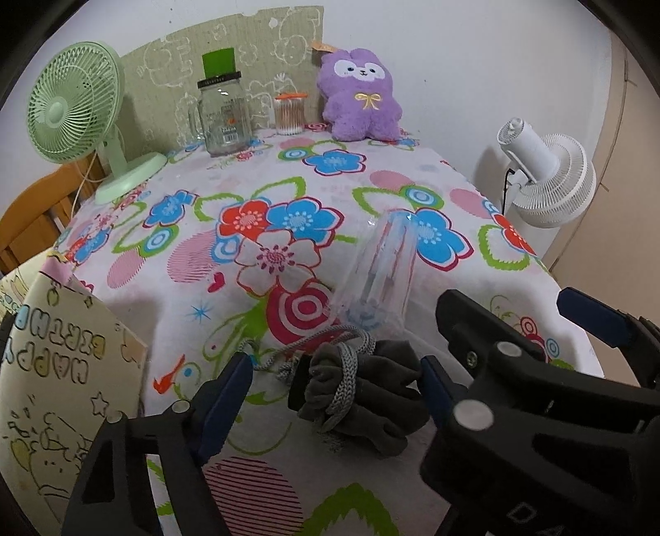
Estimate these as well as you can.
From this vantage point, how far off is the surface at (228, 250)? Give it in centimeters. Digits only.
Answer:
19.9
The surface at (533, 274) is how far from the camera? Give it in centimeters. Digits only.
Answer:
18.1
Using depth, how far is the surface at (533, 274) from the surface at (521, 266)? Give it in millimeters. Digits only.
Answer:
16
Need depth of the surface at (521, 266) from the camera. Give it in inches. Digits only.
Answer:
7.4
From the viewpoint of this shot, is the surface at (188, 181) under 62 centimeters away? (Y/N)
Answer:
Y
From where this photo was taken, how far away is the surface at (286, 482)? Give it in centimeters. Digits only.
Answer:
9.5
